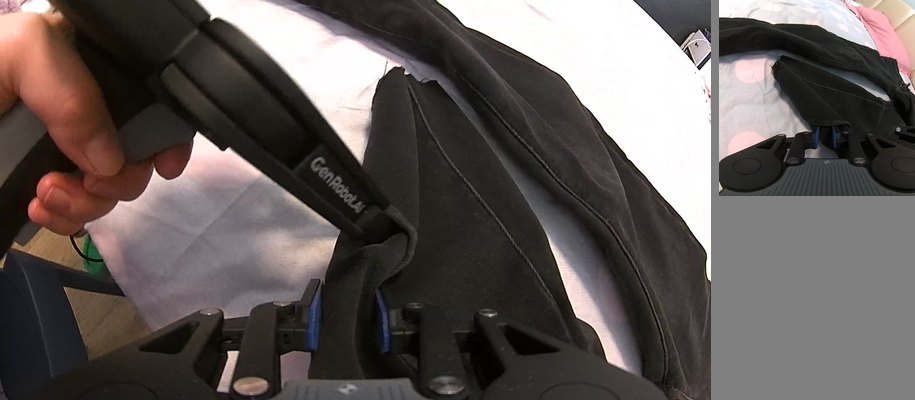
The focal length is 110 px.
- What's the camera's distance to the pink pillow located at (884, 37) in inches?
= 24
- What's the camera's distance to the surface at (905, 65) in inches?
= 24
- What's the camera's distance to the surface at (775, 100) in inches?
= 7
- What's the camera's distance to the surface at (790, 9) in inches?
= 13
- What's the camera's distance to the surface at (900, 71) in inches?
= 25
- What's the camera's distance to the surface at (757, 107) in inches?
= 6
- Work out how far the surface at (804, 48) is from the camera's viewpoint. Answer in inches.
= 8
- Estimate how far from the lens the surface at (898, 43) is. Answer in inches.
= 24
